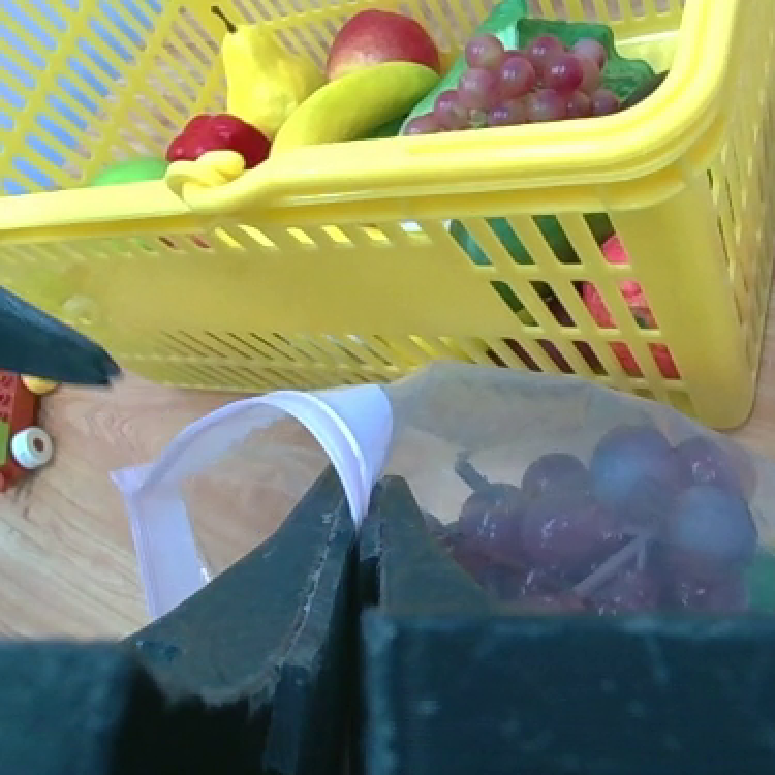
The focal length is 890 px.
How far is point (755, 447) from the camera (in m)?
0.394
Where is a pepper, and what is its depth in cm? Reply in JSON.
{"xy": [218, 127], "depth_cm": 56.2}
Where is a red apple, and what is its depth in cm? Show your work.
Position in the image: (381, 38)
Edges: (331, 46), (430, 39)
Size in the image = sqrt((430 - 331)**2 + (46 - 39)**2) = 99 px
Physical size ~ 6.2 cm
Depth = focal length * physical size / size in the image = 890 * 6.2 / 99 = 55.7 cm
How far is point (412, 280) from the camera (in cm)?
31.1
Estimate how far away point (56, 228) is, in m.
0.312
